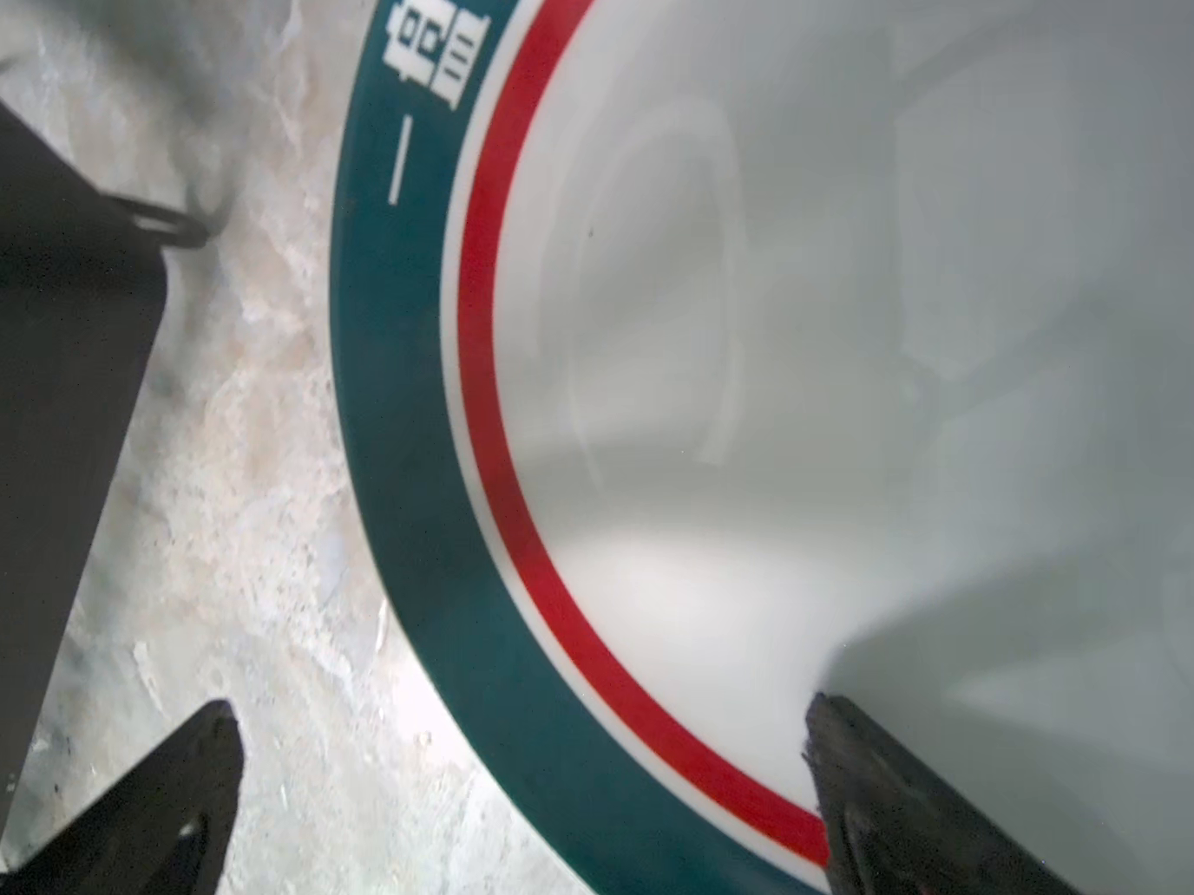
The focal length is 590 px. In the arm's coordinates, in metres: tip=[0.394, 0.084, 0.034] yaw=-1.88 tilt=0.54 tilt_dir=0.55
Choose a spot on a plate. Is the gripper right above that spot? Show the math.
Plate: pixel (829, 284)
Where the gripper would land: (552, 672)
Gap right in the image ≈ 0.043 m
Gap up in the image ≈ 0.067 m
Image right, in the arm's axes = (cos(yaw), sin(yaw)) = (cos(-1.88), sin(-1.88)) = (-0.304, -0.953)
Image up, in the arm's axes = (-sin(yaw), cos(yaw)) = (0.953, -0.304)
Move = gap right × image right + gap up × image up = 0.043 × (-0.304, -0.953) + 0.067 × (0.953, -0.304) = (0.051, -0.061) m
Target = tip + move = (0.394, 0.084) + (0.051, -0.061) = (0.445, 0.023) m
Length of the move = √(0.051² + (-0.061)²) = 0.080 m
Lined up (within 0.02 m)? 0.080 ≥ 0.02, so no
